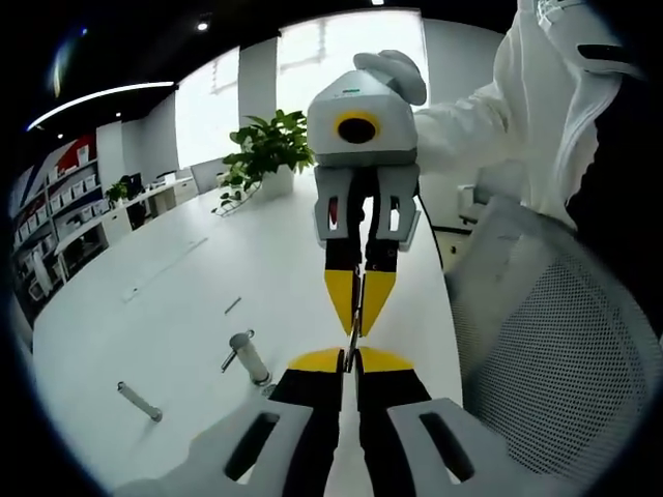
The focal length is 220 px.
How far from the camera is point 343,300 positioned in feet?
0.478

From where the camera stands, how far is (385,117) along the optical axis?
10.8cm

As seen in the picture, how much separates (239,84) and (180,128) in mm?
1659

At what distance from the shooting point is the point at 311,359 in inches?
3.69

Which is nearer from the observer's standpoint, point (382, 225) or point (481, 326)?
point (382, 225)

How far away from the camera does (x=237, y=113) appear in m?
2.356

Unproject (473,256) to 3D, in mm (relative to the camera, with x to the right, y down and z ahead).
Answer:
(197, 5, 298)

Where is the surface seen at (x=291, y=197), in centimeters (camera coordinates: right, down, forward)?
(-21.1, -21.7, 81.8)

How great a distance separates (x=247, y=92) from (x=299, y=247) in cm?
291.6

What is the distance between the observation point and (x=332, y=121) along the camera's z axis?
11.3 centimetres

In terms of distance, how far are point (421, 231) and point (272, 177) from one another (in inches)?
22.80

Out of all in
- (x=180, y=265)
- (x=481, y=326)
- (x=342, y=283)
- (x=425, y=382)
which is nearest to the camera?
(x=342, y=283)

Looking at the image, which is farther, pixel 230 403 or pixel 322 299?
pixel 322 299

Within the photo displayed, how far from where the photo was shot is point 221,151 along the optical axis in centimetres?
268.5

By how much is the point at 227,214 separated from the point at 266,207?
0.478 ft

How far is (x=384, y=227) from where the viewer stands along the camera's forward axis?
5.88 inches

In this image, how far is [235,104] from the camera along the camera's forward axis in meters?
2.277

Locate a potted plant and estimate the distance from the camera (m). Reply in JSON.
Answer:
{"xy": [264, 156], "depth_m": 0.724}
